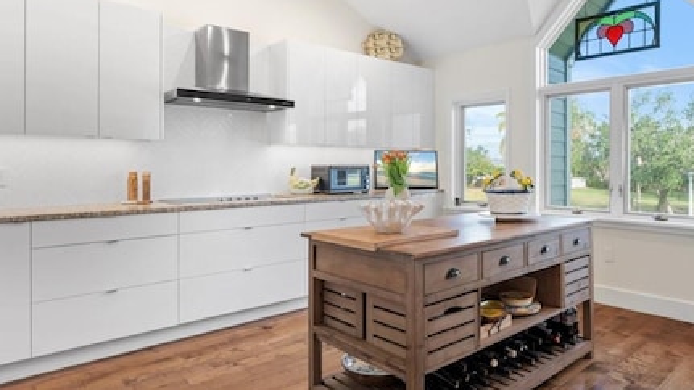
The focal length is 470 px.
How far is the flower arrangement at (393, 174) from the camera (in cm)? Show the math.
Edges: (396, 150), (396, 197)
Actual size ~ 21.7 cm
Apparent size = 197 - 150 = 47 px
Depth = focal length * actual size / apparent size = 470 * 21.7 / 47 = 217.0 cm
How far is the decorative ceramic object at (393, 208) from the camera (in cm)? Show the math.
Edges: (374, 230), (418, 201)
Actual size ~ 23.7 cm
Apparent size = sqrt((418 - 374)**2 + (230 - 201)**2) = 53 px
Depth = focal length * actual size / apparent size = 470 * 23.7 / 53 = 210.2 cm
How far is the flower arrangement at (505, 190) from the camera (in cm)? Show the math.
Edges: (483, 187), (534, 188)
Actual size ~ 29.8 cm
Apparent size = sqrt((534 - 483)**2 + (188 - 187)**2) = 51 px
Depth = focal length * actual size / apparent size = 470 * 29.8 / 51 = 274.6 cm
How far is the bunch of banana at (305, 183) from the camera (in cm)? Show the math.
Edges: (288, 181), (318, 181)
Actual size ~ 28.8 cm
Apparent size = 318 - 288 = 30 px
Depth = focal length * actual size / apparent size = 470 * 28.8 / 30 = 451.2 cm
